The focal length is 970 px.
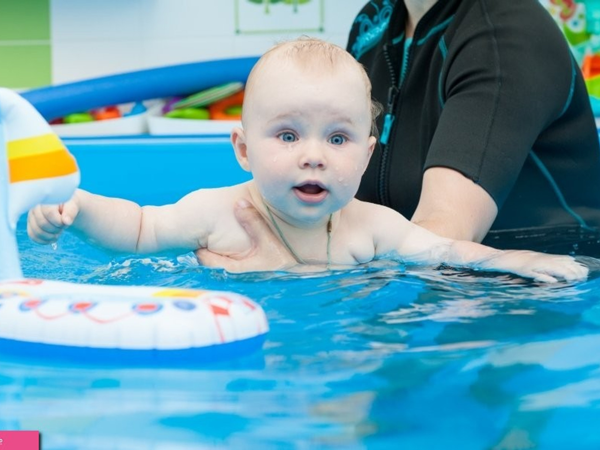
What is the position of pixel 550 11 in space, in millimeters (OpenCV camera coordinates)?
(1118, -954, 4366)

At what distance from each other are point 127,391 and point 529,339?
49cm

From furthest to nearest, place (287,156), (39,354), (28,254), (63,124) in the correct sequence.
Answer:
(63,124), (28,254), (287,156), (39,354)

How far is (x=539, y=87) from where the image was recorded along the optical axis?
76.7 inches

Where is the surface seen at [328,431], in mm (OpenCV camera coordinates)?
(26, 193, 914)

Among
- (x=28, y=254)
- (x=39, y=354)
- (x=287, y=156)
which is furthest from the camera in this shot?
(x=28, y=254)

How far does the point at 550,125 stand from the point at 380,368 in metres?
1.16

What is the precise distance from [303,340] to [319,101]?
0.49m

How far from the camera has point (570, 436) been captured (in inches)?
37.8

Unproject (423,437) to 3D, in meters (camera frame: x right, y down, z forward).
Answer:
(0.12, 0.20, 0.92)

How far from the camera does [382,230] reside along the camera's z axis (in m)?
1.72

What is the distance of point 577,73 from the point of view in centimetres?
208

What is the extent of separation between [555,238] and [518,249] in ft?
0.33

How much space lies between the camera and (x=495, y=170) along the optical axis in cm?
182

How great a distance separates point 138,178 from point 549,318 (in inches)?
95.4

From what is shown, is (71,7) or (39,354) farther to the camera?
(71,7)

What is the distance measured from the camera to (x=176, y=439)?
896 mm

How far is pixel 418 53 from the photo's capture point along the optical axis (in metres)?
2.19

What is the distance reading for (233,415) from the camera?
94 centimetres

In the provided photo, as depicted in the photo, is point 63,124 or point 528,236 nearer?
point 528,236

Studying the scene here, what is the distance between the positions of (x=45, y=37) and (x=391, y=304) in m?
3.72

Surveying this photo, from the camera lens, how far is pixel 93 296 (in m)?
1.02

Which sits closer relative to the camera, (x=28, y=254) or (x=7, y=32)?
(x=28, y=254)
